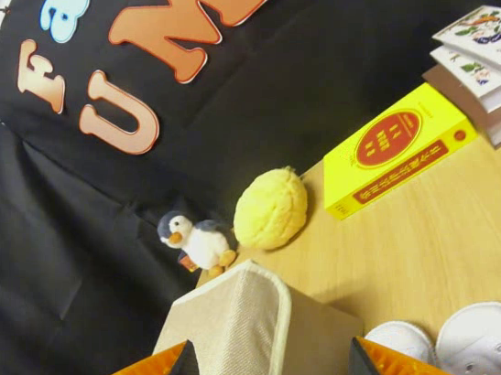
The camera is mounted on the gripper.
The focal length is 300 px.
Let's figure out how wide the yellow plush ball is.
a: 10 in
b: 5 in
b
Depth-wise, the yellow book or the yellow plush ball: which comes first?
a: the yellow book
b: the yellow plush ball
a
